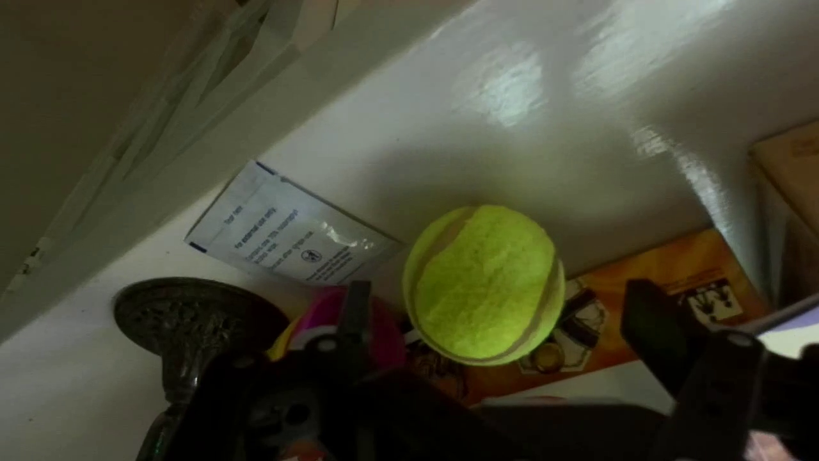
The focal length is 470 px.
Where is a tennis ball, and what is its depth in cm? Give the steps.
Pixel: (484, 285)
Endpoints: (402, 285), (565, 285)
Size in the image = 565 - 402 = 163 px
True size ~ 6.1 cm
Depth = focal length * true size / size in the image = 470 * 6.1 / 163 = 17.6 cm
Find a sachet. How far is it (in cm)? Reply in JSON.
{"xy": [291, 226], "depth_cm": 20.4}
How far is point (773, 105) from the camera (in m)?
0.164
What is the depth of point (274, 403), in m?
0.109
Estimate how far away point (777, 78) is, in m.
0.156
